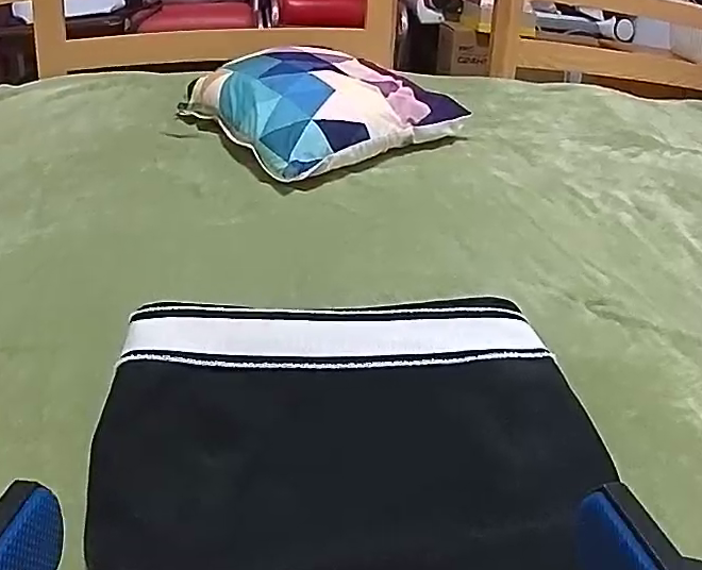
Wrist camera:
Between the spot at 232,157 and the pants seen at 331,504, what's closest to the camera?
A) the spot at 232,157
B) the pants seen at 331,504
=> B
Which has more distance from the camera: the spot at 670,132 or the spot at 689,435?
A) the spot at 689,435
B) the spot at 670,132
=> B
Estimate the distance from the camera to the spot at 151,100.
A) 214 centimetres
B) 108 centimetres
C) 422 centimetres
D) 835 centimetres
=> B
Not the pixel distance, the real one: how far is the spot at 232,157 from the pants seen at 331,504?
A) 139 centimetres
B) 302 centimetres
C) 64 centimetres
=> C
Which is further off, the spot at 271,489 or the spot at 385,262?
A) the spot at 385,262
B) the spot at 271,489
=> A
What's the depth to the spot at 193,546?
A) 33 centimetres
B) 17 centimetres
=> A
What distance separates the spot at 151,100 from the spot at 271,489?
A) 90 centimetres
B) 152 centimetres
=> A
